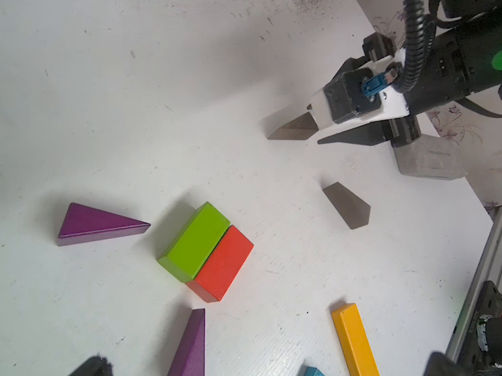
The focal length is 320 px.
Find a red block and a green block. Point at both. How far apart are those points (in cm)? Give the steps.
Red block: pixel (228, 258), depth ≈ 28.4 cm
Green block: pixel (187, 254), depth ≈ 26.5 cm
Offset in the image plane ≈ 3.3 cm
Depth offset = 28.4 - 26.5 = 1.9 cm
Straight-line distance = √(offset in the image plane² + depth offset²) = √(3.3² + 1.9²) = 3.8 cm
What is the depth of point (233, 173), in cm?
34.9
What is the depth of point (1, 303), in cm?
21.7
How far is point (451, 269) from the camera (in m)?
0.52
